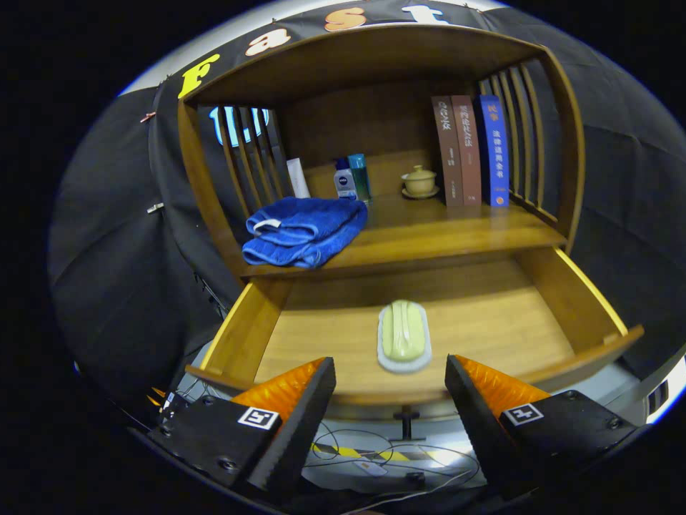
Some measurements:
what depth is the saucer @ (421,196) at
In cm, please. Number only.
Answer: 48.1
what depth is the polished wooden countertop @ (456,232) at
In cm, please. Number only.
Answer: 32.3
what depth is the white tube @ (298,179) at
In cm, please. Number only.
Answer: 52.2
what depth is the light grey tray @ (404,365) at
In cm, please. Number only.
Answer: 26.5
what depth is the spot at (474,173) at
In cm, please. Number only.
Answer: 36.3
